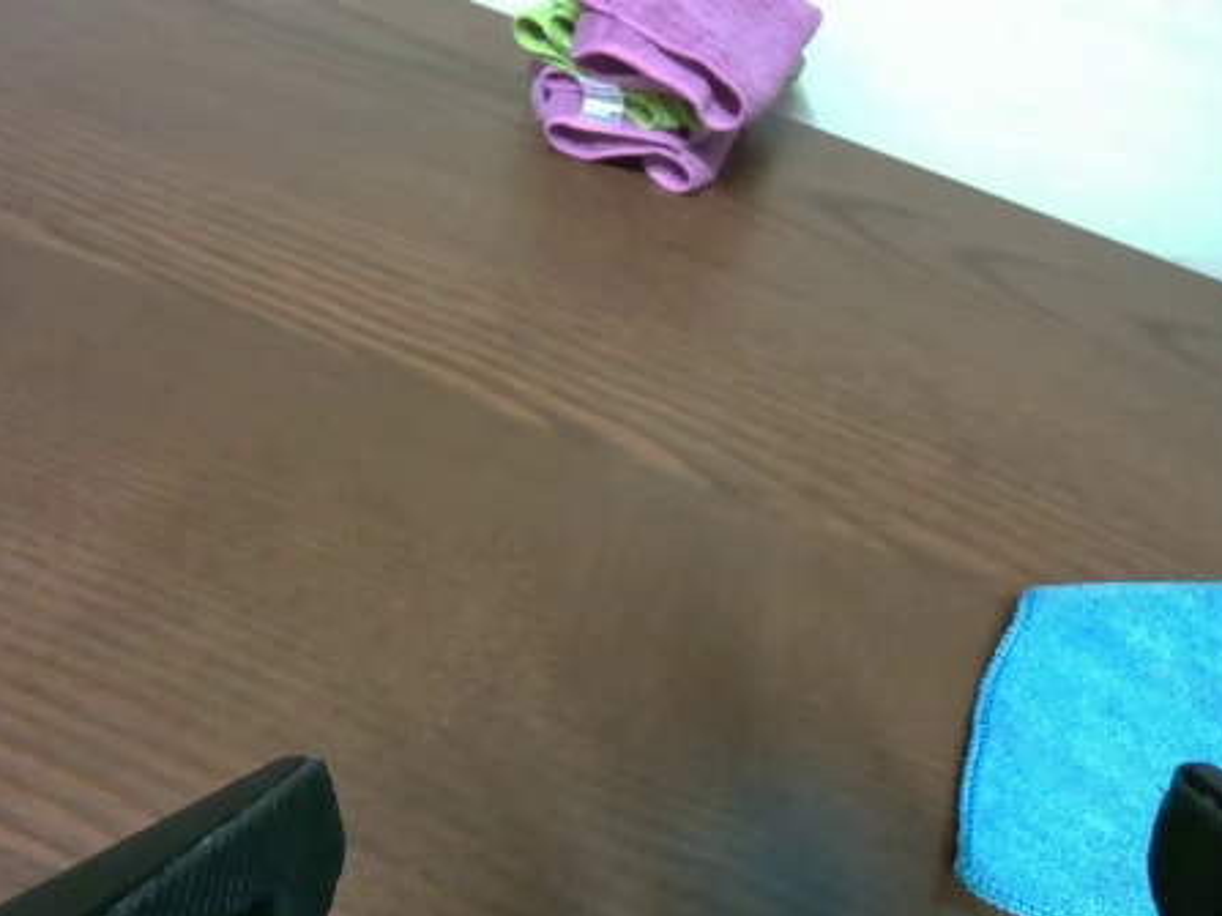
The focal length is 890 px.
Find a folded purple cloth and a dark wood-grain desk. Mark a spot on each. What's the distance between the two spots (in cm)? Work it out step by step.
Folded purple cloth: at (676, 80), depth ≈ 41.4 cm
Dark wood-grain desk: at (269, 411), depth ≈ 29.5 cm
Offset across the image ≈ 20.9 cm
Depth offset = 41.4 − 29.5 = 11.9 cm
Distance = √(offset across the image² + depth offset²) = √(20.9² + 11.9²) = 24.1 cm
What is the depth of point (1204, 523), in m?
0.392
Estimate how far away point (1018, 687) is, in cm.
29.5
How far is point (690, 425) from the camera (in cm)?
34.6
